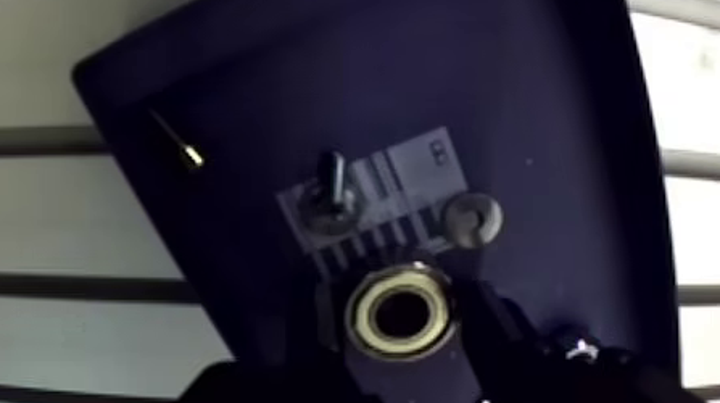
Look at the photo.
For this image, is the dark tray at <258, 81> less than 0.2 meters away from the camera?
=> yes
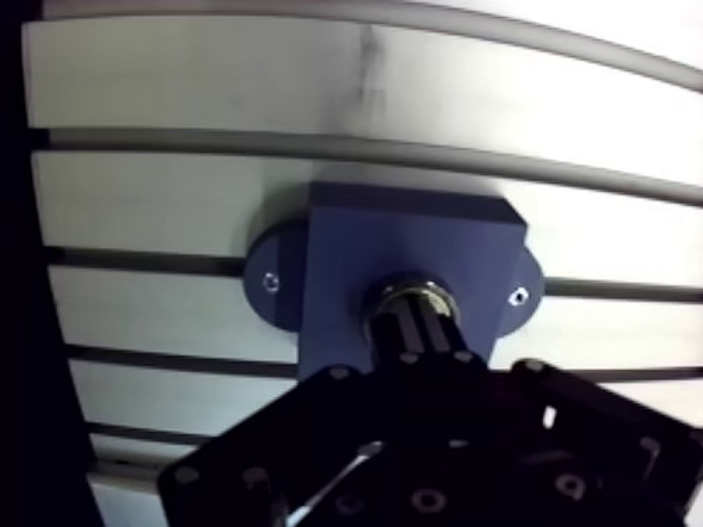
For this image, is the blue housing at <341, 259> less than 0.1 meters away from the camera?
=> no
